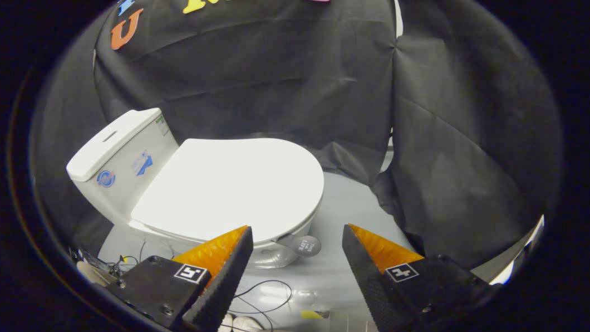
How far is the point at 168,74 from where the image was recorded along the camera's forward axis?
2.283 ft

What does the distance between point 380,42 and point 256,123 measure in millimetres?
873

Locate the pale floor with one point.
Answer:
[345,206]

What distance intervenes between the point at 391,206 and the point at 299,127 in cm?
72.3

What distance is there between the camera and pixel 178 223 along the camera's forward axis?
0.910 feet

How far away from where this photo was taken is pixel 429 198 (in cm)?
46.0

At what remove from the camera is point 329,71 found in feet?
2.668

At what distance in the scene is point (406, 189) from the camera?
0.615 meters

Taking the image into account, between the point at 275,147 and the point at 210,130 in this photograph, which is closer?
the point at 275,147

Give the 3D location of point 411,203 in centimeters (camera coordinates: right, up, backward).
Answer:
(44.2, -17.1, -56.9)

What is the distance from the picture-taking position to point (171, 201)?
324mm

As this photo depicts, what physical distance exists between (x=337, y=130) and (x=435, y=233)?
0.830 metres

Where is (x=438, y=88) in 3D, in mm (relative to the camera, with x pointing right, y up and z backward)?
(480, 292, -391)

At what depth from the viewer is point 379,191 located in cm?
81.2

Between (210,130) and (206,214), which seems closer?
(206,214)

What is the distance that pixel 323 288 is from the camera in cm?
39.9

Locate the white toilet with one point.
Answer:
[122,178]

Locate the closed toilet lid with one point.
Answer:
[228, 186]

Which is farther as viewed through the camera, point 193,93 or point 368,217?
point 193,93

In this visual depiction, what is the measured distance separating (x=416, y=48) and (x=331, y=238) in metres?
0.903
